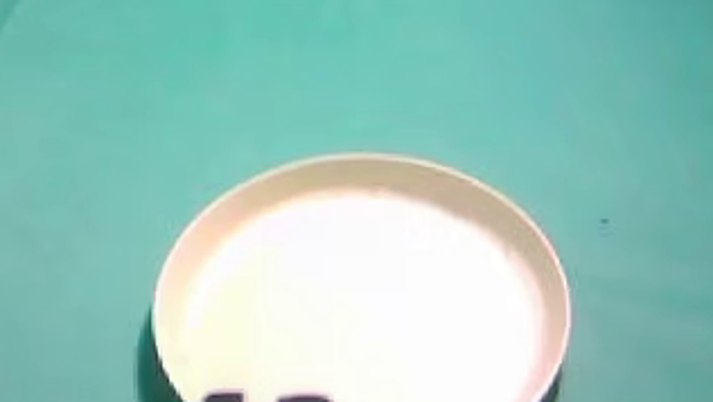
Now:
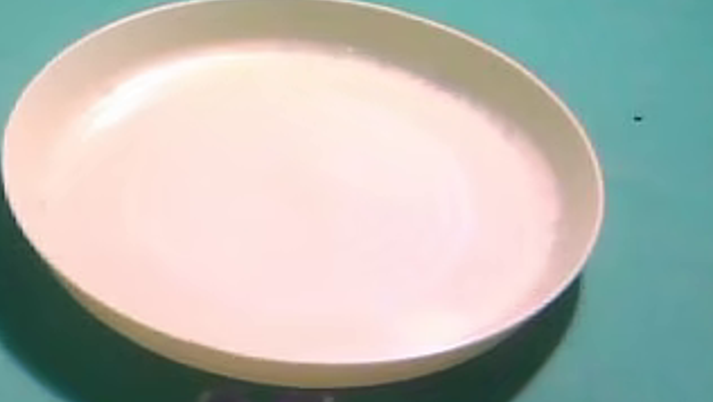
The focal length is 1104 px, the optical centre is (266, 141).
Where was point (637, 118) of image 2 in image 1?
[604, 221]
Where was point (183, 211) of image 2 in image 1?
[281, 349]
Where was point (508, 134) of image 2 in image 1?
[506, 254]
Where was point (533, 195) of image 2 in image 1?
[525, 305]
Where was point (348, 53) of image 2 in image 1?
[384, 193]
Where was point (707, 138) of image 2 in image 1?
[657, 231]
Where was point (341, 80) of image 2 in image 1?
[381, 216]
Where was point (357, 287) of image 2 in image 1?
[406, 398]
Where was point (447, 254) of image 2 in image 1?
[466, 362]
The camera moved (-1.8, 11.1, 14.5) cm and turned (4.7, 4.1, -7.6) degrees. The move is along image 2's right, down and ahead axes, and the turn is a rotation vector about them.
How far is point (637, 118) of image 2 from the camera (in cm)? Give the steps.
In image 1: (604, 221)
Lens distortion: small
With the camera's turn undone = (604, 221) rotated by (-4.7, -4.1, 7.6) degrees = (503, 349)
Shift in y = 349 - 118 = 231 px
Pixels from centre = 349 - 141 = 208 px
Depth = (focal length * move down - pixels from centre * move ahead) / shift = (1104 * 11.1 - 208 * 14.5) / 231 = (12254.4 - 3016) / 231 = 9238.4 / 231 = 40.0 cm
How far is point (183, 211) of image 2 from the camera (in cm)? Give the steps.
In image 1: (281, 349)
Lens distortion: small
With the camera's turn undone = (281, 349) rotated by (-4.7, -4.1, 7.6) degrees = (167, 440)
Shift in y = 440 - 211 = 229 px
Pixels from centre = 440 - 141 = 299 px
Depth = (focal length * move down - pixels from centre * move ahead) / shift = (1104 * 11.1 - 299 * 14.5) / 229 = (12254.4 - 4335.5) / 229 = 7918.9 / 229 = 34.6 cm
